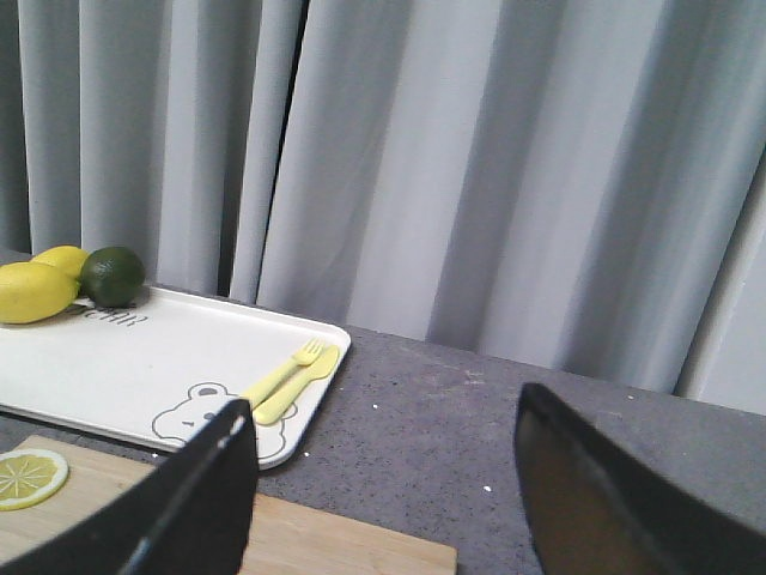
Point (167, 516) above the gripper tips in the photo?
No
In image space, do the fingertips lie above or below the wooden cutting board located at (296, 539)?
Above
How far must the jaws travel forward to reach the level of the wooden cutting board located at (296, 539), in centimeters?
20.5 cm
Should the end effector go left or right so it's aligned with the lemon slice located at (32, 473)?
Left
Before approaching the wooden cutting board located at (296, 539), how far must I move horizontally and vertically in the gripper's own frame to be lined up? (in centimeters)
Left by 5.9 cm / down by 22.8 cm
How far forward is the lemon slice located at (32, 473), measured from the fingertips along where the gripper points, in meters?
0.231 m
